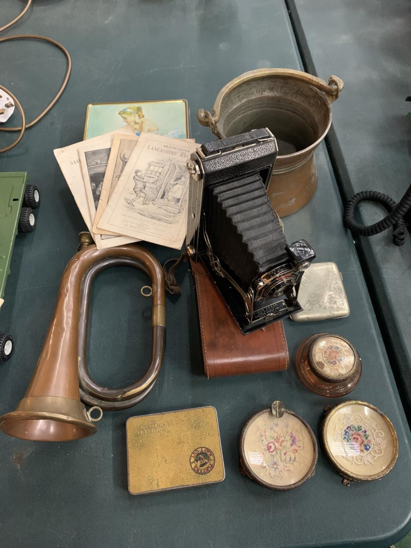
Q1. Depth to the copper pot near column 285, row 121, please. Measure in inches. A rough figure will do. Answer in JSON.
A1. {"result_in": 29}

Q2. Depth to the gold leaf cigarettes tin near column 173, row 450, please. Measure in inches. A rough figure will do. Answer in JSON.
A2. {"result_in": 23}

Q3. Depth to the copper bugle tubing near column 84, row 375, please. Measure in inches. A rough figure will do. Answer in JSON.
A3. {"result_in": 24}

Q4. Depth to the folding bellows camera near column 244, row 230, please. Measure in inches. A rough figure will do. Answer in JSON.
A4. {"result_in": 22}

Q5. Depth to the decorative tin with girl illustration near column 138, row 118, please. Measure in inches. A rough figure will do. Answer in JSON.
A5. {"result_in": 32}

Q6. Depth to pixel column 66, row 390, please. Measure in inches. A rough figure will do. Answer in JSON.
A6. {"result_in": 22}

